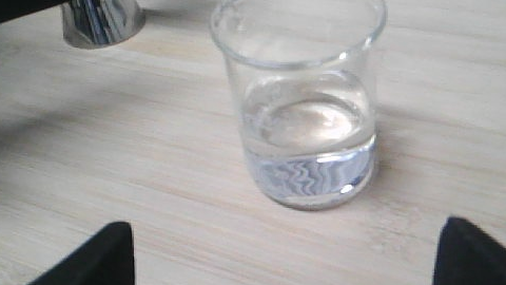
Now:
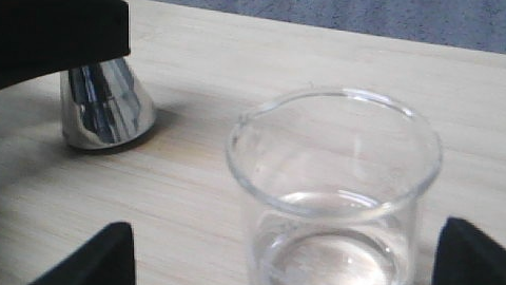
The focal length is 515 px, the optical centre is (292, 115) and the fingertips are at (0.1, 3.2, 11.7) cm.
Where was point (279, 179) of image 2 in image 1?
[258, 54]
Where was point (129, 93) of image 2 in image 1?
out of view
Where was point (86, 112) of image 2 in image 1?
[84, 17]
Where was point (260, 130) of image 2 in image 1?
[240, 13]
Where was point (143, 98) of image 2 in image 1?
[130, 3]
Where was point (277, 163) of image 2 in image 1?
[258, 40]
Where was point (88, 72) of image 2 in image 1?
out of view
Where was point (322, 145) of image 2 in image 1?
[295, 24]
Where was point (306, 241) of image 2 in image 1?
[289, 108]
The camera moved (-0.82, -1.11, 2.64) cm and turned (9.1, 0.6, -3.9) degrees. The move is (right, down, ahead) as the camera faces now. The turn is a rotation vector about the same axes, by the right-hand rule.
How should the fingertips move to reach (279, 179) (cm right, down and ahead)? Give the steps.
Same point in image 1: (258, 54)
Lens distortion: small
Without the rotation = (258, 54) rotated by (-9.1, -0.6, 3.9) degrees = (254, 134)
Parallax in y = 134 - 179 = -45 px
Pixels from centre = 134 - 115 = 19 px
Depth = (focal length * move down - pixels from centre * move ahead) / parallax = (515 * (-1.11) - 19 * 2.64) / (-45) = (-571.65 - 50.16) / (-45) = -621.81 / (-45) = 13.8 cm
Right of the camera = (x - centre x) * depth / focal length = (279 - 292) * 13.8 / 515 = -0.3 cm
Down from the camera = (y - centre y) * depth / focal length = (179 - 115) * 13.8 / 515 = 1.7 cm
Offset = (right, down, depth) - fingertips = (-0.3, 1.7, 13.8) - (0.1, 3.2, 11.7) = (-0.4, -1.5, 2.1) cm
If I closed now, would that point be between the fingertips? no
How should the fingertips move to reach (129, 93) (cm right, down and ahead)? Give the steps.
Same point in image 1: out of view, so can't triangulate
Estimated depth ~ 21.7 cm
Right of the camera = (x - centre x) * depth / focal length = (129 - 292) * 21.7 / 515 = -6.9 cm
Down from the camera = (y - centre y) * depth / focal length = (93 - 115) * 21.7 / 515 = -0.9 cm
Offset = (right, down, depth) - fingertips = (-6.9, -0.9, 21.7) - (0.1, 3.2, 11.7) = (-7.0, -4.1, 10.0) cm
If I closed now, would that point be between the fingertips? no
